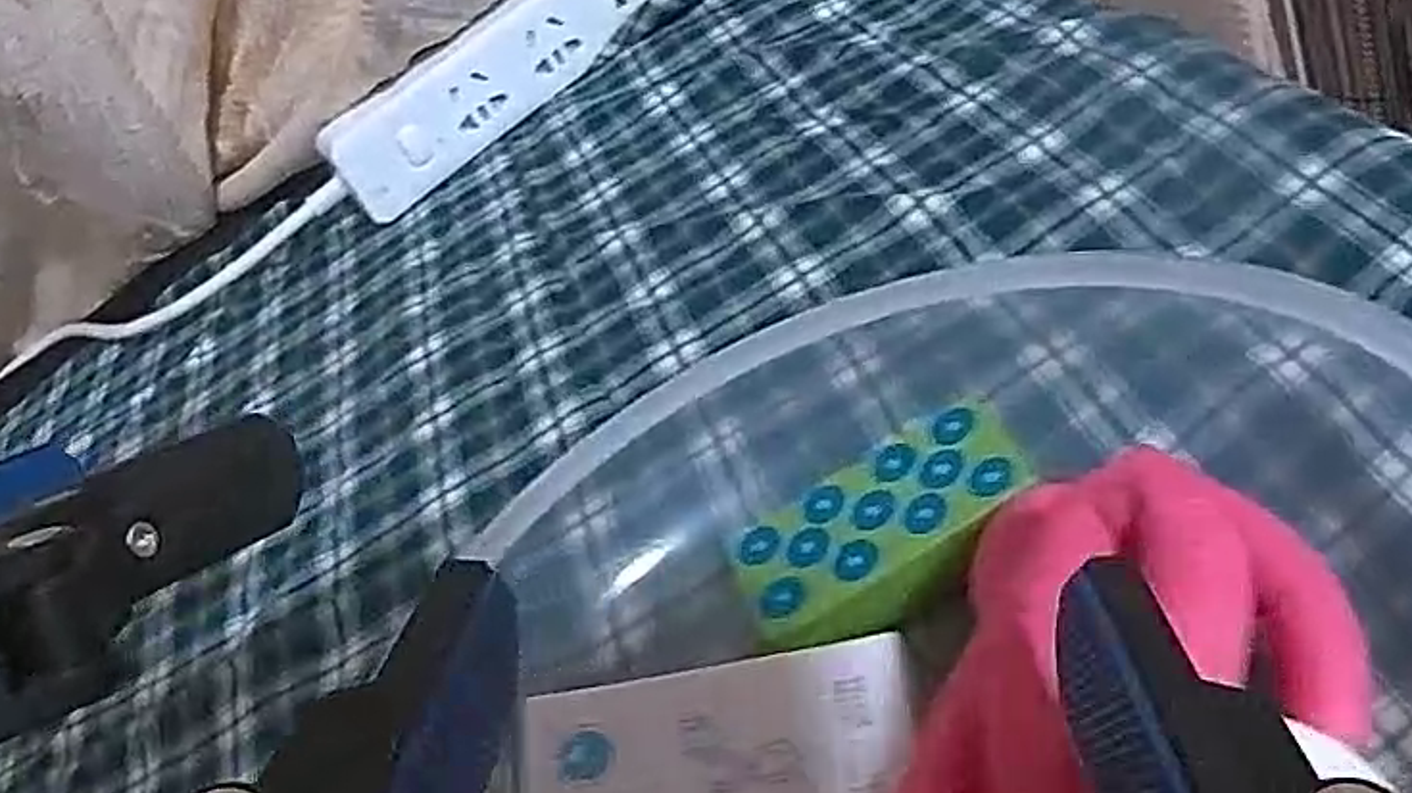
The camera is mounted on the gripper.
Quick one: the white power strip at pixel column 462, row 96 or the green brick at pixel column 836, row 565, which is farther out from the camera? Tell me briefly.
The white power strip, it's more distant.

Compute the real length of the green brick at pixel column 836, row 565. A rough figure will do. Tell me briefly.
It's about 6 centimeters long.

